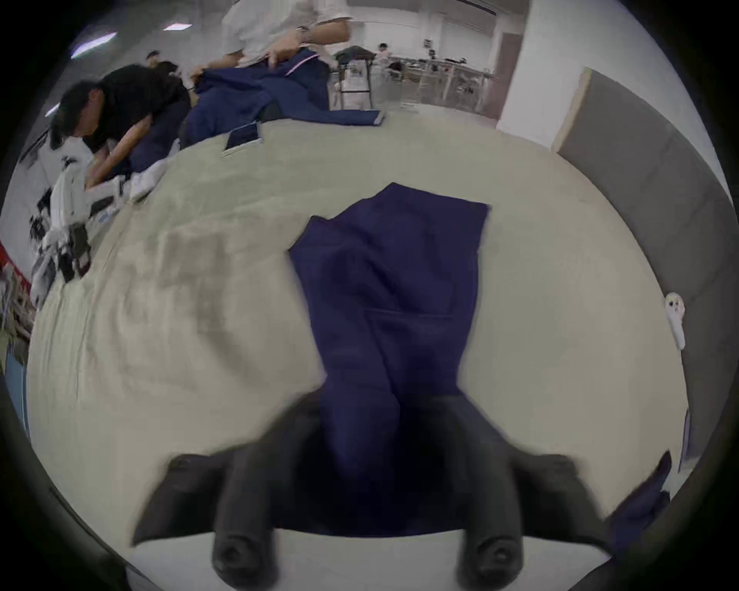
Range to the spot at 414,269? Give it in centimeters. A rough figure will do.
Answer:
That's 13 centimeters.
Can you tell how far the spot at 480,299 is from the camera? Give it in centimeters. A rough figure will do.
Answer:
Roughly 15 centimeters from the viewpoint.
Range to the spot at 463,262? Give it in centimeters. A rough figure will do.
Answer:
I'd say 14 centimeters.
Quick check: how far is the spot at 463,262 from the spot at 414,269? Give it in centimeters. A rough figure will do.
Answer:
I'd say 4 centimeters.
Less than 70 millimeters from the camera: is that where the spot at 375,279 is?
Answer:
No.
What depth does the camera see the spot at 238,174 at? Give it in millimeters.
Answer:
Around 228 millimeters.
